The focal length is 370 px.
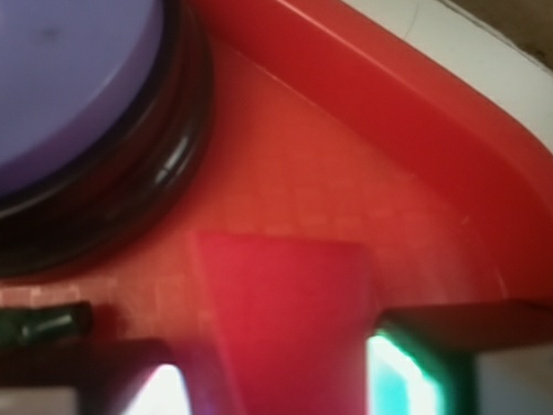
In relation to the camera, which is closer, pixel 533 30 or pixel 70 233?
pixel 70 233

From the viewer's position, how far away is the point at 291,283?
7.8 centimetres

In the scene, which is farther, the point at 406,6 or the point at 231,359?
the point at 406,6

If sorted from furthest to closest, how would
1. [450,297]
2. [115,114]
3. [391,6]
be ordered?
[391,6]
[450,297]
[115,114]

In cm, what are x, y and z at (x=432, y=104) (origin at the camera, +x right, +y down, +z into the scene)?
(3.3, -2.2, 7.8)

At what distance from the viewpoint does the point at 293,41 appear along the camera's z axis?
0.086m

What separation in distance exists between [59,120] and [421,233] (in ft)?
0.252

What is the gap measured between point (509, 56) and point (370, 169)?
0.207 ft

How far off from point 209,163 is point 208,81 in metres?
0.018

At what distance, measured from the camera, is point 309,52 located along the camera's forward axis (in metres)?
0.086

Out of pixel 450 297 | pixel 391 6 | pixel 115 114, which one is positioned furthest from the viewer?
pixel 391 6

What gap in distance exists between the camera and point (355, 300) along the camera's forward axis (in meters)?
0.078

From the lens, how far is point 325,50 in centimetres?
8.4

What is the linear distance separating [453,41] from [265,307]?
96 millimetres

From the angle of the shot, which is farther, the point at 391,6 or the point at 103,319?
the point at 391,6

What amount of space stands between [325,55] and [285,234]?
42mm

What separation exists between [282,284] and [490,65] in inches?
3.57

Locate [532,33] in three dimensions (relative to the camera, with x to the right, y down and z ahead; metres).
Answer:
(0.082, -0.056, 0.113)

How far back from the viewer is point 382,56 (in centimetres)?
8.0

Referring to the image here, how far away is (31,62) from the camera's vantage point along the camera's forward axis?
0.170 feet

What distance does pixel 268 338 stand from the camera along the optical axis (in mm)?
73

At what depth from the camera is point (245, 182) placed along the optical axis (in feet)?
0.283

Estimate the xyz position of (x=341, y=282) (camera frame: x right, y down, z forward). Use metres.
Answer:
(0.014, 0.016, 0.079)
